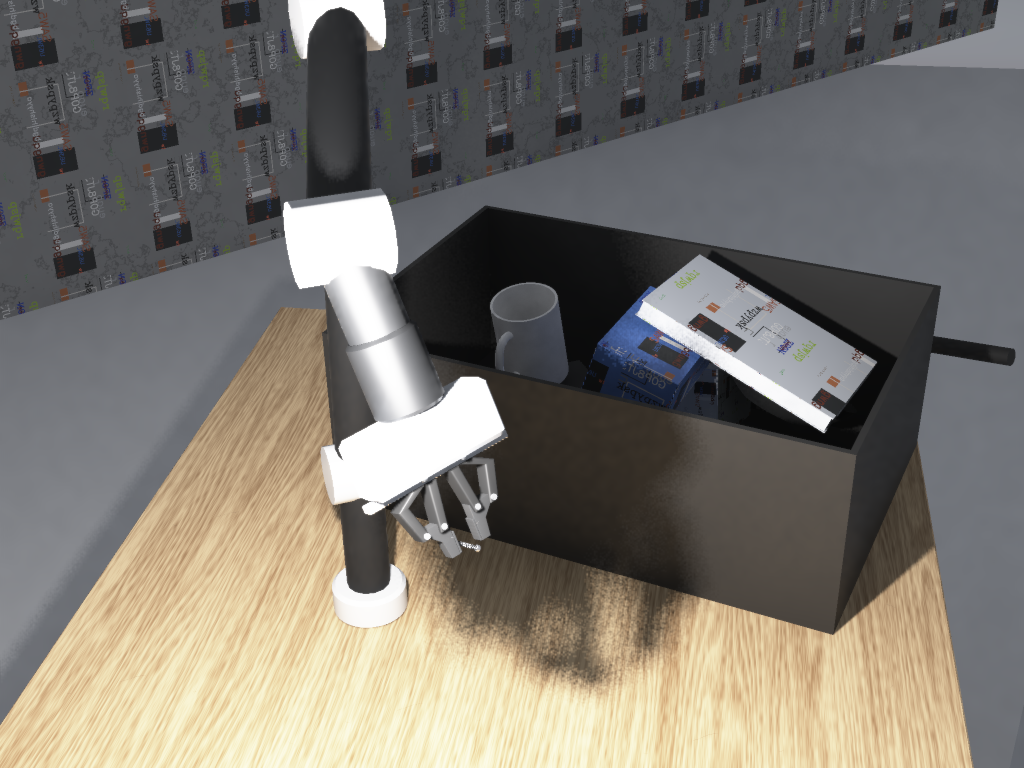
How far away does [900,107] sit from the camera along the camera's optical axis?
5472 millimetres

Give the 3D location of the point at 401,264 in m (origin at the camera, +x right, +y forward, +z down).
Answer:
(-0.343, 4.282, -0.371)

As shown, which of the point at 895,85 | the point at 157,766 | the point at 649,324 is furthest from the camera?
the point at 895,85

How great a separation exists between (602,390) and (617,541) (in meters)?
0.166

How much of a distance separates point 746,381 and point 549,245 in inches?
16.68

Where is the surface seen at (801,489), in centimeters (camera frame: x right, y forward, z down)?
(28.4, 135.3, 10.3)

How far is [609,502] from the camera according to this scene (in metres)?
1.469

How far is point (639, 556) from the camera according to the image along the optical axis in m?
1.485

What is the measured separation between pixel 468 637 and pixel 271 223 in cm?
319.1

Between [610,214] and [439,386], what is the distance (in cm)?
369.9

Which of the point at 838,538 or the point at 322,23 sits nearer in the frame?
the point at 322,23

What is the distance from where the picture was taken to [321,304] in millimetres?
4052

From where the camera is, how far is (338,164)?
952 millimetres

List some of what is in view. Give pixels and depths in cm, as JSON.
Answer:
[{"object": "book", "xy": [758, 341], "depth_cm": 154.1}]

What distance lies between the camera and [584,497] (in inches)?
58.31

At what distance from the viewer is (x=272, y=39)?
4178 mm

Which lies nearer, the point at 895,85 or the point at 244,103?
the point at 244,103

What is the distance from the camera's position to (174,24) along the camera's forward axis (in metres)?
3.969
